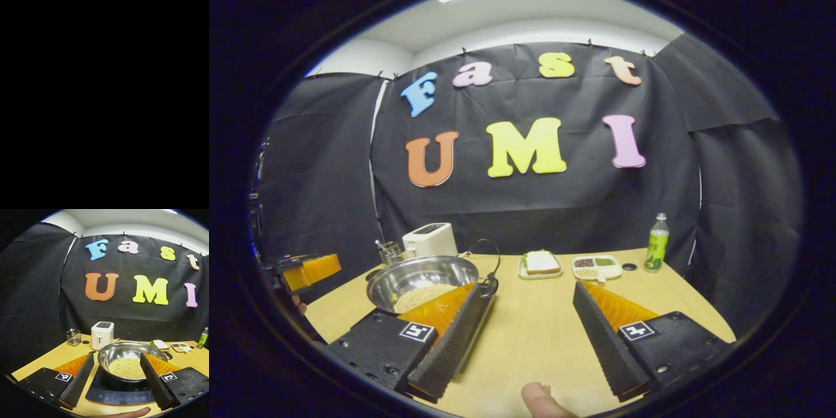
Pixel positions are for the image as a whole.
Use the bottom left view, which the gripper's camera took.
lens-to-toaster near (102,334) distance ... 50.3 cm
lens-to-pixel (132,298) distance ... 78.0 cm
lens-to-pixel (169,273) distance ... 68.1 cm
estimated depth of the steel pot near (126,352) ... 39.3 cm
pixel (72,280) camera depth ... 84.0 cm
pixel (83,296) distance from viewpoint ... 83.5 cm
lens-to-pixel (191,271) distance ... 56.9 cm
